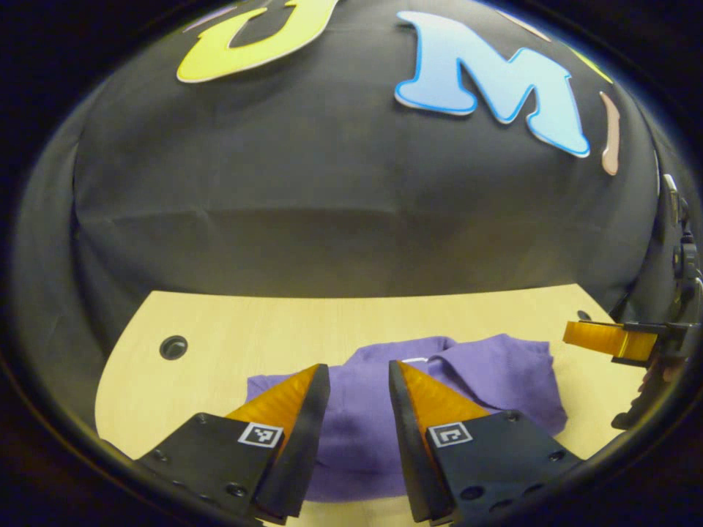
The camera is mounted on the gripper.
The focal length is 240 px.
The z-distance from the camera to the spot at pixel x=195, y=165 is 28cm.
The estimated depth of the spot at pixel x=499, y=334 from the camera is 32cm.
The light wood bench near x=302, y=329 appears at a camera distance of 35cm.
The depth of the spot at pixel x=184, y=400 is 20cm.
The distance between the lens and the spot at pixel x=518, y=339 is 30cm.
